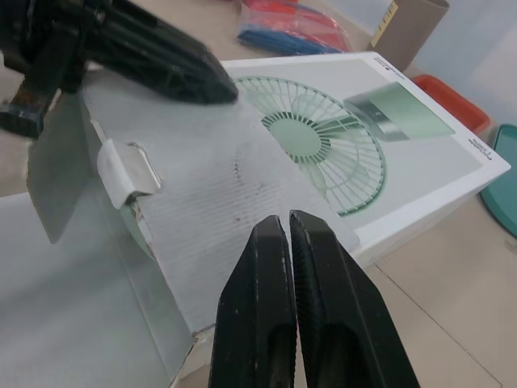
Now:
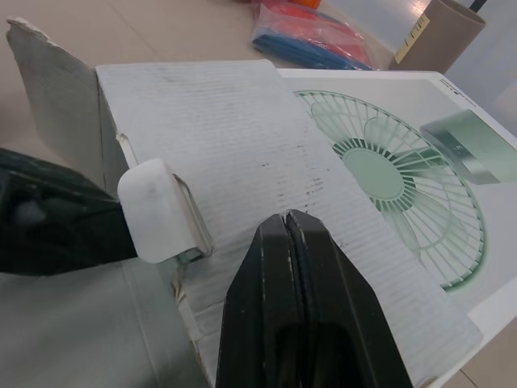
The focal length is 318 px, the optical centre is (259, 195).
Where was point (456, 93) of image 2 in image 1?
[387, 69]
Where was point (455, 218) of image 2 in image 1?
[360, 167]
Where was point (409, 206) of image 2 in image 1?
[322, 159]
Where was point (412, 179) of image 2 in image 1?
[329, 140]
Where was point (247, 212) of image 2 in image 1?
[189, 169]
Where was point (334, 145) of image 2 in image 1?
[265, 118]
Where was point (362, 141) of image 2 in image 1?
[289, 113]
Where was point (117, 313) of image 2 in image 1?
[108, 265]
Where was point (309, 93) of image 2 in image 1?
[247, 79]
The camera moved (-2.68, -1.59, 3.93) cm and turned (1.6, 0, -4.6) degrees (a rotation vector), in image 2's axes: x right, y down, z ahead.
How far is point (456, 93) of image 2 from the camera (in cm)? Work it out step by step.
Match in image 1: (387, 69)
Lens distortion: small
Corrected for the turn = (387, 69) rotated by (-1.6, 0, 4.6) degrees = (395, 90)
Shift in x = 395 - 456 = -61 px
Pixels from centre = 395 - 259 = 136 px
Depth = (focal length * move right - pixels from centre * move ahead) / shift = (318 * (-2.68) - 136 * 3.93) / (-61) = (-852.24 - 534.48) / (-61) = -1386.72 / (-61) = 22.7 cm
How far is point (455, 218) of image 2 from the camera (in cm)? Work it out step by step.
Match in image 1: (360, 167)
Lens distortion: small
Corrected for the turn = (360, 167) rotated by (-1.6, 0, 4.6) degrees = (361, 184)
Shift in x = 361 - 455 = -94 px
Pixels from centre = 361 - 259 = 102 px
Depth = (focal length * move right - pixels from centre * move ahead) / shift = (318 * (-2.68) - 102 * 3.93) / (-94) = (-852.24 - 400.86) / (-94) = -1253.1 / (-94) = 13.3 cm
